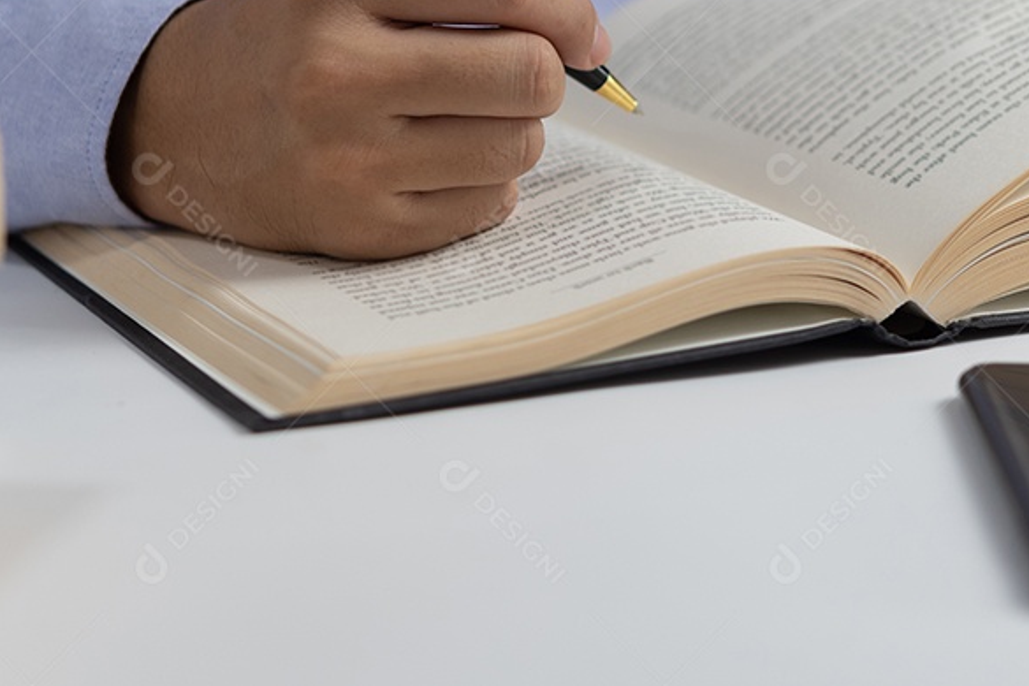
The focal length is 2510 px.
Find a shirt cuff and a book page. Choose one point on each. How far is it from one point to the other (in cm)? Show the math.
Shirt cuff: pixel (55, 81), depth ≈ 57.3 cm
Book page: pixel (479, 278), depth ≈ 51.8 cm
Offset in the image plane ≈ 10.9 cm
Depth offset = 57.3 - 51.8 = 5.5 cm
Straight-line distance = sqrt(offset in the image plane^2 + depth offset^2) = sqrt(10.9^2 + 5.5^2) = 12.2 cm
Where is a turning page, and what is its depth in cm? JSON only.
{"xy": [920, 67], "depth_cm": 58.9}
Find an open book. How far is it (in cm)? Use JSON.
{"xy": [785, 185], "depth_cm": 57.1}
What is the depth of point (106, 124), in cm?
56.4
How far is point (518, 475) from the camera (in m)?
0.458
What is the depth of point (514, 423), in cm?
47.9
